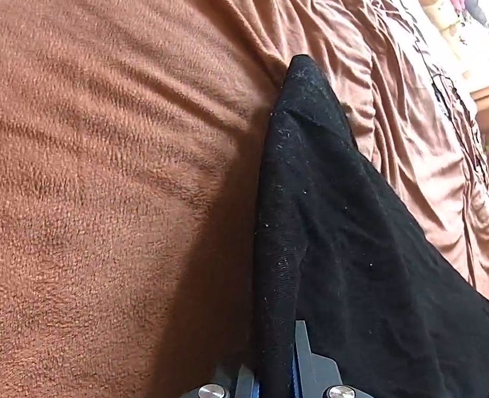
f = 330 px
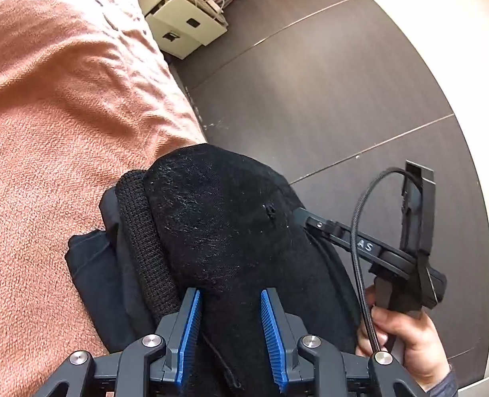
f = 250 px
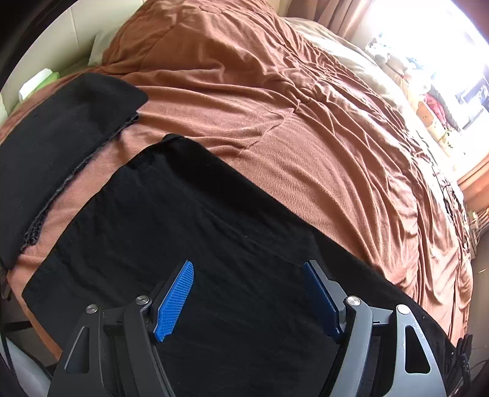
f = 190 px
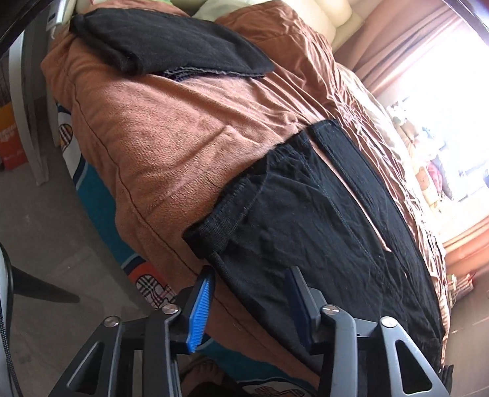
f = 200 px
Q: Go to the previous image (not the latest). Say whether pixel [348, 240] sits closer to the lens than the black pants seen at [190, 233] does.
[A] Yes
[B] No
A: B
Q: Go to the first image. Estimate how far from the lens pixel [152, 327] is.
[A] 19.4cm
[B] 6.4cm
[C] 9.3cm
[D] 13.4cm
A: D
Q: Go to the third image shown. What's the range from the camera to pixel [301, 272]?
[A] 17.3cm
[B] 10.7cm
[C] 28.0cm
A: A
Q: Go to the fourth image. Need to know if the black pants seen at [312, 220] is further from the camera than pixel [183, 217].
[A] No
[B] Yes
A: B
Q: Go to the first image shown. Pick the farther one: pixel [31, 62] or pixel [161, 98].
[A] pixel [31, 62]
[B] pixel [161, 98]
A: B
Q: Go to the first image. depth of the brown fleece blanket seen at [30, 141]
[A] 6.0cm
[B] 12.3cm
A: B
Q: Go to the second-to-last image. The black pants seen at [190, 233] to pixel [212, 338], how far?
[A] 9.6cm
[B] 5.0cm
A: A
